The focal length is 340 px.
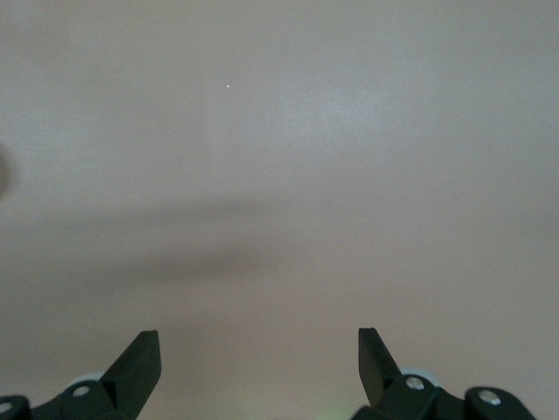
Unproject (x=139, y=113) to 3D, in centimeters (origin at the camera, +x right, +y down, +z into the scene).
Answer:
(-24.4, -16.8, 57.7)

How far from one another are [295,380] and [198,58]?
0.617 meters

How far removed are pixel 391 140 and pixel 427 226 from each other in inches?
6.69

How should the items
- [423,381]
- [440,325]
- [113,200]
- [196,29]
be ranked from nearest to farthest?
1. [423,381]
2. [196,29]
3. [113,200]
4. [440,325]

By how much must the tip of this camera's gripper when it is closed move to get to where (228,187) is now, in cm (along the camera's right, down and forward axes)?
(-8.3, -10.1, 43.4)

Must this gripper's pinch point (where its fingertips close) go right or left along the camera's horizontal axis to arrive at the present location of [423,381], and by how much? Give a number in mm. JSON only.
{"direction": "right", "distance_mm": 55}

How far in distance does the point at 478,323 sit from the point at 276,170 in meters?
0.486

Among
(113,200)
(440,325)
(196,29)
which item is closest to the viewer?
(196,29)

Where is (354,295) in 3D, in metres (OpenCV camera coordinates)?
(0.136, 0.157, 0.633)

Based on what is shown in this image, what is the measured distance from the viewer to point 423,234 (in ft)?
2.026

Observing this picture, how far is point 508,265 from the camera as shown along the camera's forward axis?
24.76 inches

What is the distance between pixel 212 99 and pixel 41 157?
1.040ft

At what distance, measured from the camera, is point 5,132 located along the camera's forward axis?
1.892 ft

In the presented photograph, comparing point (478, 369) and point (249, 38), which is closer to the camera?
point (249, 38)

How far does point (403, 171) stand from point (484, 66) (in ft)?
0.727

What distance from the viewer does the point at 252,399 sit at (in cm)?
66.4

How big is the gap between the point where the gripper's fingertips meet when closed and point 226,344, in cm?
52.6

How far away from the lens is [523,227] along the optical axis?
24.33 inches

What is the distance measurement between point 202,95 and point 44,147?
29.1 cm

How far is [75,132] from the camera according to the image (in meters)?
0.580

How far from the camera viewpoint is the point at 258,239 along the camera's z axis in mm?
613

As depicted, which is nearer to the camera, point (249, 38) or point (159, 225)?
point (249, 38)

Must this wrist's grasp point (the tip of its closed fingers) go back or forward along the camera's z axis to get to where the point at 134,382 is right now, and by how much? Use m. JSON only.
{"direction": "back", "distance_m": 0.038}

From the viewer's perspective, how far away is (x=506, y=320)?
2.121ft

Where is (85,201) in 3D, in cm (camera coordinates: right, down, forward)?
(-35.0, -1.7, 59.8)

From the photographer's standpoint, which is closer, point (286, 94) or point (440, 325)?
point (286, 94)

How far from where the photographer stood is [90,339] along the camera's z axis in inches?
25.07
